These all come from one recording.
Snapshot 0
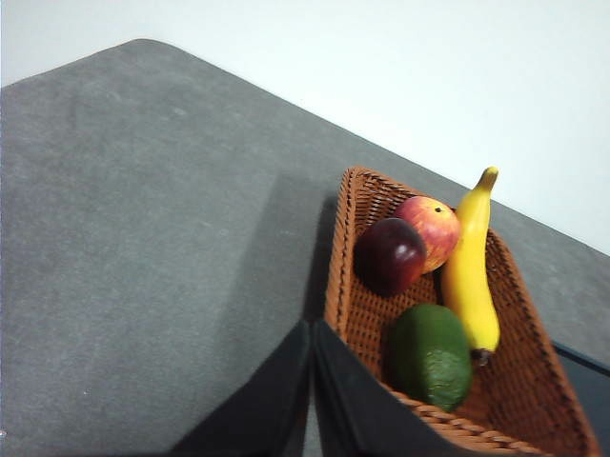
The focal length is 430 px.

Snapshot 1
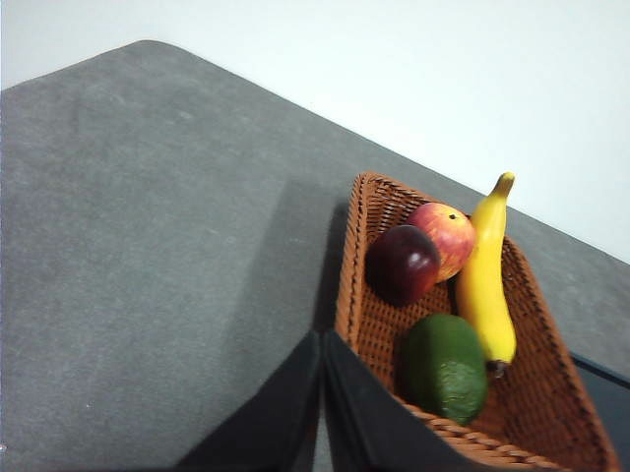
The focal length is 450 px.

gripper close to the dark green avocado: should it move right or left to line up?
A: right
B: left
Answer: A
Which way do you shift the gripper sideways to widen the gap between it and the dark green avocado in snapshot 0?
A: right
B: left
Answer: B
